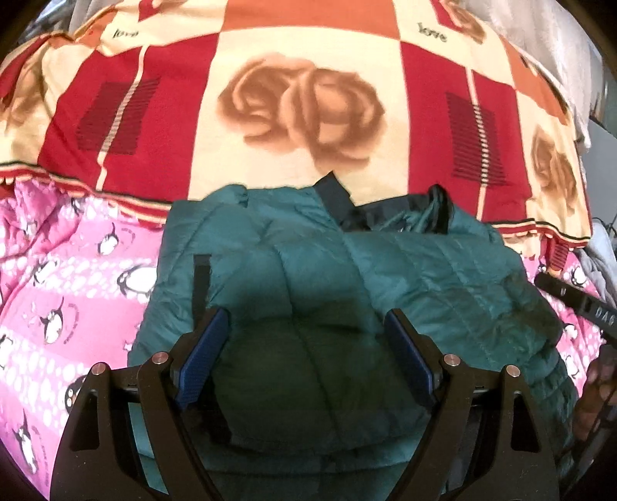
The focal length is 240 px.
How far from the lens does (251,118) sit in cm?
24.8

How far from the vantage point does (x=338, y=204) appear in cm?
24.9

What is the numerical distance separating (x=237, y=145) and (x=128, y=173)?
149 mm

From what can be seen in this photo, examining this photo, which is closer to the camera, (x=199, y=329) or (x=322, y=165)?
(x=199, y=329)

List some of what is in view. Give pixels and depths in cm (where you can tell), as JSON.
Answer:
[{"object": "pink penguin-print sheet", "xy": [69, 301]}, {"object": "teal quilted jacket", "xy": [347, 269], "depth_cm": 14.9}]

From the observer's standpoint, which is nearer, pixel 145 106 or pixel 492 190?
pixel 145 106

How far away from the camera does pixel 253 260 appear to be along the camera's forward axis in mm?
142

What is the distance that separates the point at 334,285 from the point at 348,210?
0.13 meters

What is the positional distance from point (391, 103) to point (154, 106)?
318 millimetres

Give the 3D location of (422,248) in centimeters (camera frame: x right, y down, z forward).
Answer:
(9.8, -0.4, 18.2)

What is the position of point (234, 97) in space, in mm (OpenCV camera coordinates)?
(-89, -195, 242)

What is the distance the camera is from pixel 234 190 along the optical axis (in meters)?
0.23

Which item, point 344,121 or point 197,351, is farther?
point 344,121

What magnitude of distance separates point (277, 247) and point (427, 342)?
10.4cm

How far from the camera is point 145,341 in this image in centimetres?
11.6

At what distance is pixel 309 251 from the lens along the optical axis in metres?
0.15

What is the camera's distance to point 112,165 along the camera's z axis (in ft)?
0.72

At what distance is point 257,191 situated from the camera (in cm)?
24.5
